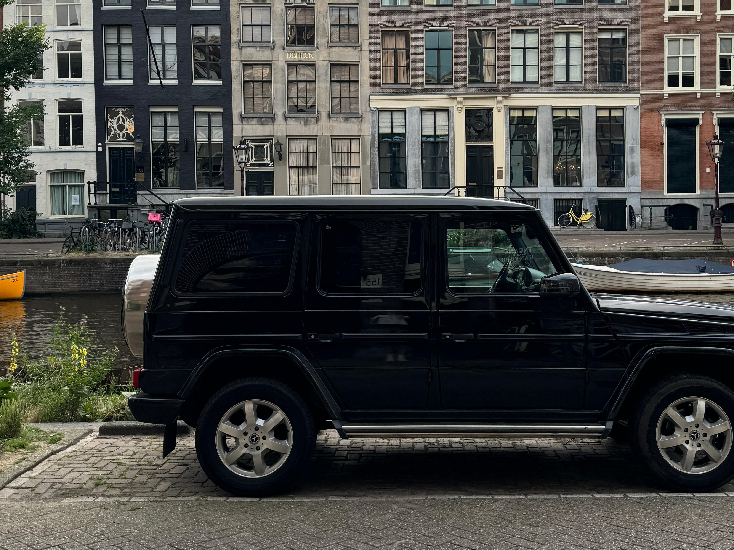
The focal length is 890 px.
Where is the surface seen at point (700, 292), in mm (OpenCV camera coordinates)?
(10193, 538, 26709)

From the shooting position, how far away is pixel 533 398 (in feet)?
19.4

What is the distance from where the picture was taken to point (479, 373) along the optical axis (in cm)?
591

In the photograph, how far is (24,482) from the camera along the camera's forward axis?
252 inches

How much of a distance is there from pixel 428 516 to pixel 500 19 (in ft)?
139

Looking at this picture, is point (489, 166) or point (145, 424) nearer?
point (145, 424)

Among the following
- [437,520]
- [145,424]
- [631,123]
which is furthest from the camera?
[631,123]

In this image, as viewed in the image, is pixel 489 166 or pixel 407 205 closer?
pixel 407 205

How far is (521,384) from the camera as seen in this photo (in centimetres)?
589

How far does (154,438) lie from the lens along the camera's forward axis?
7.68 meters

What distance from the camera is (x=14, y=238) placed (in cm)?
4232

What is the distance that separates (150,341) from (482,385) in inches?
87.7

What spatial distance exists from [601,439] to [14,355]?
7605 millimetres

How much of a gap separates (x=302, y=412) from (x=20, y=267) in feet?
83.8

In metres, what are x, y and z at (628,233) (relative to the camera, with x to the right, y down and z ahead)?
(11.77, -1.86, 39.49)

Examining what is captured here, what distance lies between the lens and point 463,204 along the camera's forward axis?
5.99 meters

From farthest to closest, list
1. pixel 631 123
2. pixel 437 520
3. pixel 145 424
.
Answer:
pixel 631 123 → pixel 145 424 → pixel 437 520

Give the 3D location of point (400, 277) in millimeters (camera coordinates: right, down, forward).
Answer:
(225, 14, 5997)

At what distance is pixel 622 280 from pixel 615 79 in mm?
20847

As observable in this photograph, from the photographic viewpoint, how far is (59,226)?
45361 mm

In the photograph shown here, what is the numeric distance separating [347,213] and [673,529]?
285 cm

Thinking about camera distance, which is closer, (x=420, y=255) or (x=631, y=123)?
(x=420, y=255)

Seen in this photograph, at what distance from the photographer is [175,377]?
5991mm
